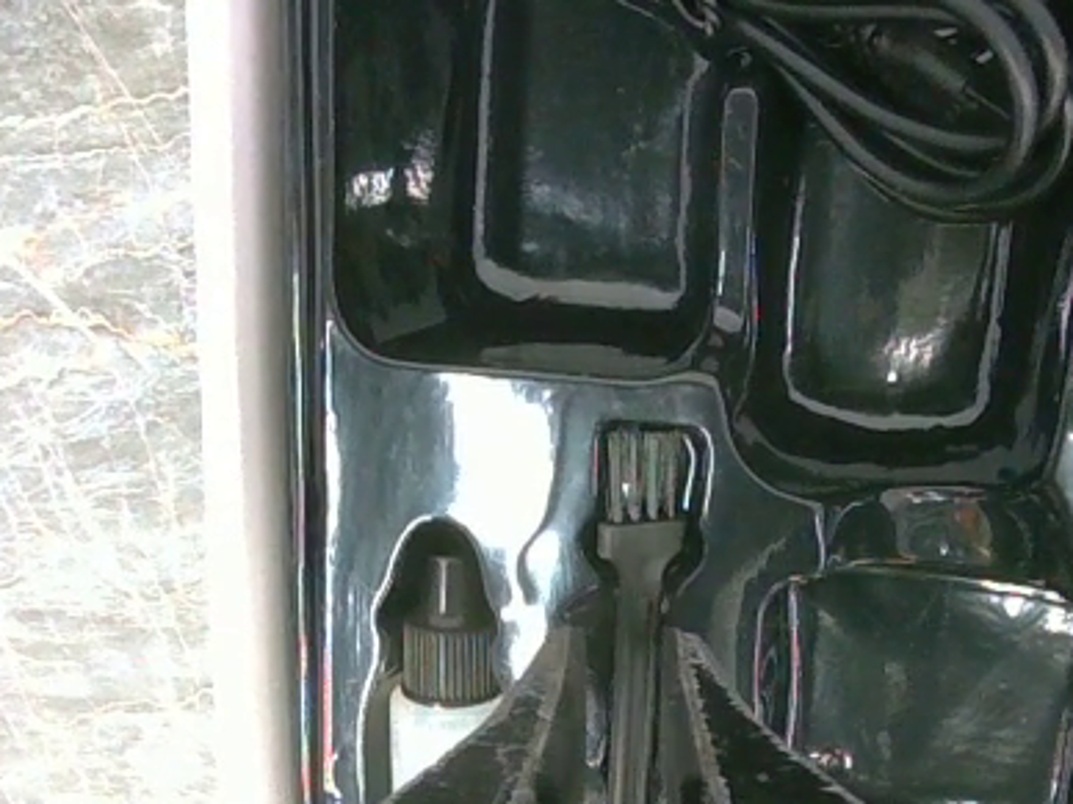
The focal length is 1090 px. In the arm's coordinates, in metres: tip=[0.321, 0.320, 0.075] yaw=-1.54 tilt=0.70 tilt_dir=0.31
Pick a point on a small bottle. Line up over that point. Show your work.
Small bottle: pixel (452, 689)
Going straight down, the gripper lands at: (636, 640)
Offset right in the image ~ -0.029 m
Offset up in the image ~ -0.010 m
Image right, in the arm's axes = (cos(yaw), sin(yaw)) = (cos(-1.54), sin(-1.54)) = (0.031, -1.000)
Image up, in the arm's axes = (-sin(yaw), cos(yaw)) = (1.000, 0.031)
Move = offset right * image right + offset up * image up = -0.029 * (0.031, -1.000) + (-0.010) * (1.000, 0.031) = (-0.011, 0.029) m
New position = tip + move = (0.321, 0.320) + (-0.011, 0.029) = (0.310, 0.349) m
Distance to move = sqrt((-0.011)**2 + 0.029**2) = 0.031 m
Already lined up (within 0.02 m)? 0.031 >= 0.02, so no
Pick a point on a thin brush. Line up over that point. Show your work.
Thin brush: pixel (648, 462)
Going straight down, the gripper lands at: (636, 640)
Offset right in the image ~ 0.001 m
Offset up in the image ~ 0.026 m
Image right, in the arm's axes = (cos(yaw), sin(yaw)) = (cos(-1.54), sin(-1.54)) = (0.031, -1.000)
Image up, in the arm's axes = (-sin(yaw), cos(yaw)) = (1.000, 0.031)
Move = offset right * image right + offset up * image up = 0.001 * (0.031, -1.000) + 0.026 * (1.000, 0.031) = (0.026, 0.000) m
New position = tip + move = (0.321, 0.320) + (0.026, 0.000) = (0.347, 0.320) m
Distance to move = sqrt(0.026**2 + 0.000**2) = 0.026 m
Already lined up (within 0.02 m)? 0.026 >= 0.02, so no
